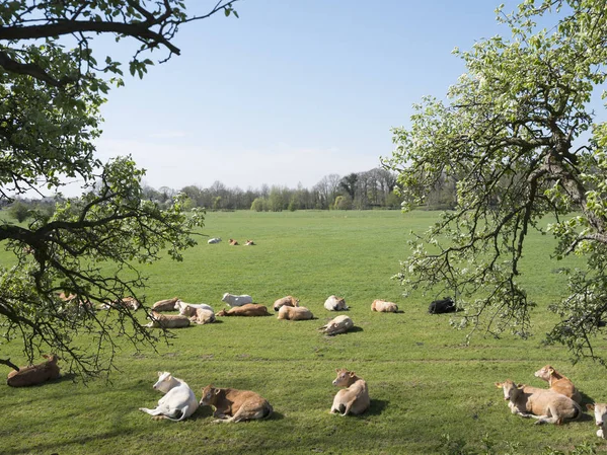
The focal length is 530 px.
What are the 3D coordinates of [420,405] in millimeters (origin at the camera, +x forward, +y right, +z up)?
(10900, 2405, -3682)

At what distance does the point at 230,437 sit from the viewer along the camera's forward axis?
9670 millimetres

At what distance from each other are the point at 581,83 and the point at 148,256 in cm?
821

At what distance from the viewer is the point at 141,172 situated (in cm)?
996

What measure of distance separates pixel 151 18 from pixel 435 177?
7.50m

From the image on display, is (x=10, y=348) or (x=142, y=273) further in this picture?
(x=142, y=273)

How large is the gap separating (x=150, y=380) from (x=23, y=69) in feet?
29.8

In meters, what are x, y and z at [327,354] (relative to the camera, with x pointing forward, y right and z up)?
(14.93, 0.69, -3.58)

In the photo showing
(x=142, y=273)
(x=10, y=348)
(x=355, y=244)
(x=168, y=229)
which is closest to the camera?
(x=168, y=229)

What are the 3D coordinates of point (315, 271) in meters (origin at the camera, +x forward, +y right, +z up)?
(30.55, 0.70, -2.52)

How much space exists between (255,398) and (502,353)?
7593mm

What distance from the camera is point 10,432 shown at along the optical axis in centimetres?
992

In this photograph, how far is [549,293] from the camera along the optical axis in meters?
22.6

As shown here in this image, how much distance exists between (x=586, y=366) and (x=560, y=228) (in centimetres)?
711

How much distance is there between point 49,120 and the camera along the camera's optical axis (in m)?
7.27

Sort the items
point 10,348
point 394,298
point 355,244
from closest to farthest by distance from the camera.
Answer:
point 10,348 < point 394,298 < point 355,244

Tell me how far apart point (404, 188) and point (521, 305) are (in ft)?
11.5

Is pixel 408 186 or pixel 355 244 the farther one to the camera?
pixel 355 244

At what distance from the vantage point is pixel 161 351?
15.4 metres

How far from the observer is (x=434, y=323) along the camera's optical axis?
18.3 meters

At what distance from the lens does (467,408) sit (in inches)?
421

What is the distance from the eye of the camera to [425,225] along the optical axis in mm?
64764
